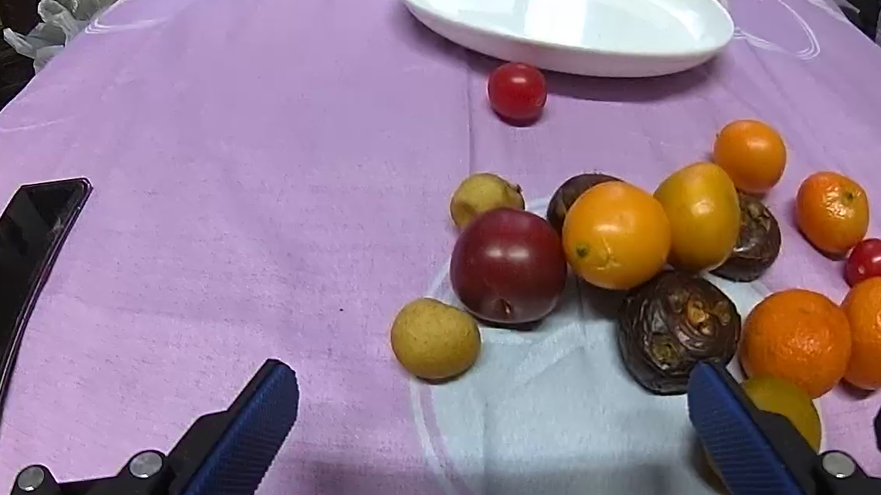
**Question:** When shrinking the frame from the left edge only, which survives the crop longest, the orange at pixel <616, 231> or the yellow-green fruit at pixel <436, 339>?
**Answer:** The orange

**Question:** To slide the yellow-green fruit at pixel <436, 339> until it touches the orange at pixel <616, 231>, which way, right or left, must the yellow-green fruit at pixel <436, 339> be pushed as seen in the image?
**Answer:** Right

